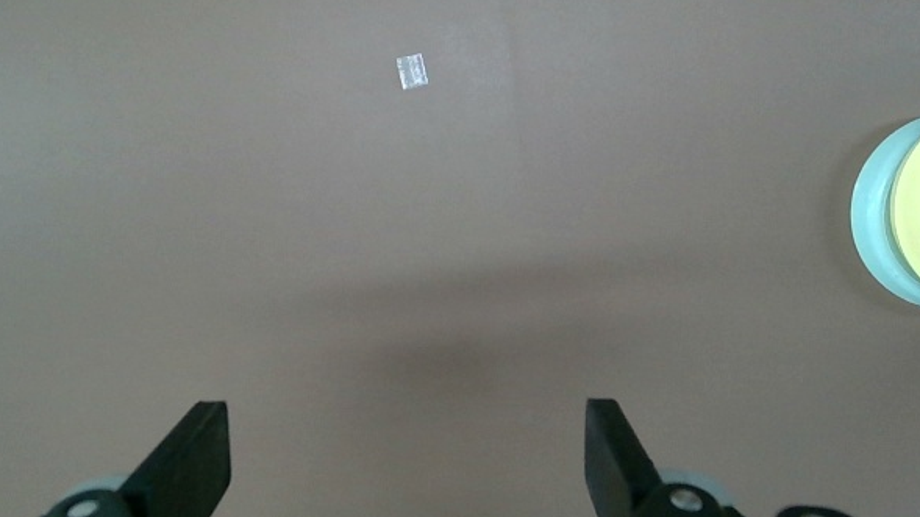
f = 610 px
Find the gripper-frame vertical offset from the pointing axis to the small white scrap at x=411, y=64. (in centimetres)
It's 13.8 cm up.

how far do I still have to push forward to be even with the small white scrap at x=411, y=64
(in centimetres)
Close to 41.2 cm.

